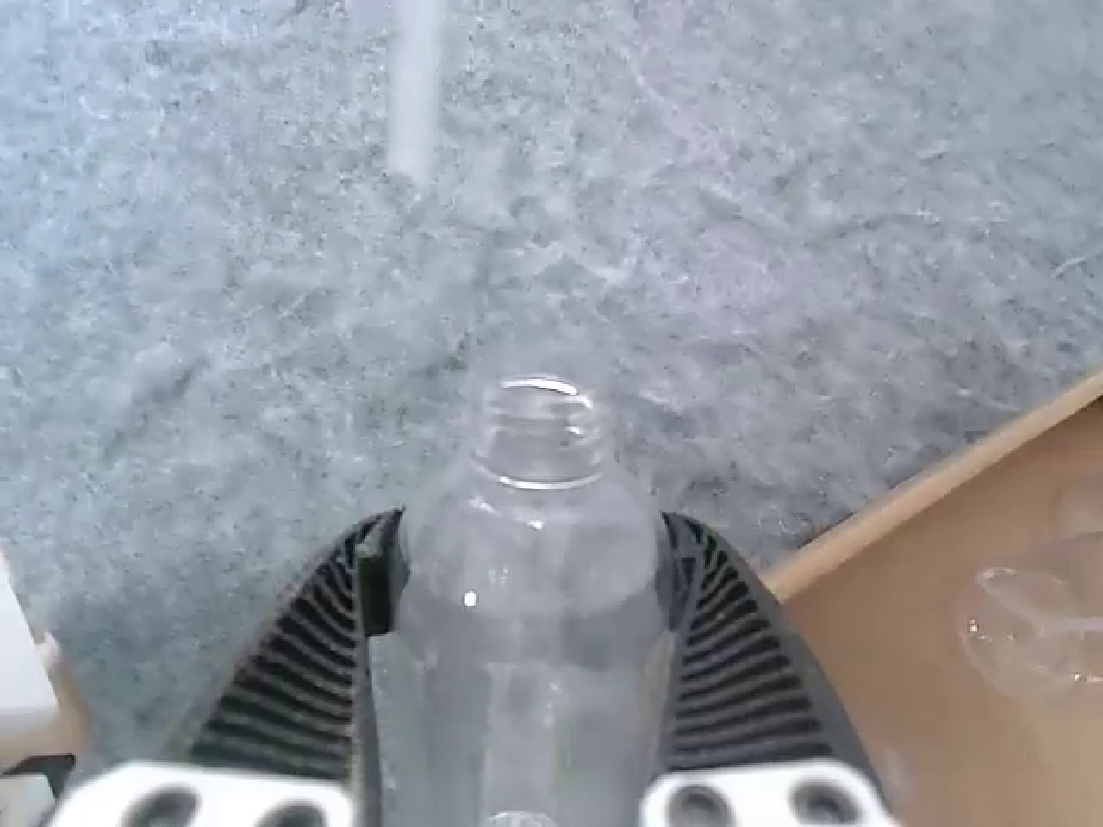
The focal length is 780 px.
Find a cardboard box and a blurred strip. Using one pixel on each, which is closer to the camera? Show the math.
Cardboard box: pixel (897, 677), depth ≈ 22.2 cm
Blurred strip: pixel (416, 88), depth ≈ 27.0 cm
Depths: 22.2 < 27.0
Answer: cardboard box
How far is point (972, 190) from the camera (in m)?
0.276
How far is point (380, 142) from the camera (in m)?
0.262
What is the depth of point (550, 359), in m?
0.240
